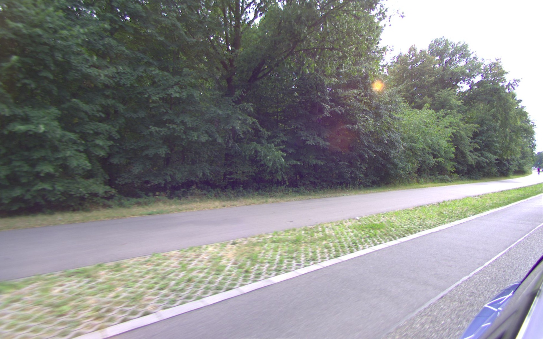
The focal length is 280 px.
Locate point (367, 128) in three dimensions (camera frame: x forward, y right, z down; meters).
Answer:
(15.28, 5.41, -1.96)

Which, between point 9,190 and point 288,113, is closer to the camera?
point 9,190

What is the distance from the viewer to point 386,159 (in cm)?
1952

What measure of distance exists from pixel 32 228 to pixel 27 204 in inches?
138

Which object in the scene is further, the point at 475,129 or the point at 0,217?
the point at 475,129

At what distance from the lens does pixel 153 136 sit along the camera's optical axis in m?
11.0

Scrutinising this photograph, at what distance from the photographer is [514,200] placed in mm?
12857

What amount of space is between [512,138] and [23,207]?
49022mm

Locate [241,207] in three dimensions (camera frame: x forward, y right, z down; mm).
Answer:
(9460, -899, 1341)

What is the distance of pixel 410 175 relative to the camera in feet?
74.5

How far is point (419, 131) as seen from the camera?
21779mm

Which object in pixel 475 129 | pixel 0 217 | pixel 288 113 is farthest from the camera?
pixel 475 129

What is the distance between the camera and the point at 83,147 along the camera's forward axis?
8663 mm

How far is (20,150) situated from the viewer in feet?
25.1

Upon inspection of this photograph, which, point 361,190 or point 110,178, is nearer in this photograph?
point 110,178

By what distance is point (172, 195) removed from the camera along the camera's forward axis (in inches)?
439

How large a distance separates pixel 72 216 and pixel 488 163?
1697 inches

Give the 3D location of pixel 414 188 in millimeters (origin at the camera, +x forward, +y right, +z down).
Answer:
(17360, 9046, 1351)

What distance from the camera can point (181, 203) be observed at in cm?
1010

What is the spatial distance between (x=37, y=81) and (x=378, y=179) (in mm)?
18397

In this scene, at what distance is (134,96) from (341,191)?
36.1 ft

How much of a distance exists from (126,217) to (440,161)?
2929 cm

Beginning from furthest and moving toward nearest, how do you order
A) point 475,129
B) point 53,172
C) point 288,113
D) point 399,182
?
point 475,129 → point 399,182 → point 288,113 → point 53,172
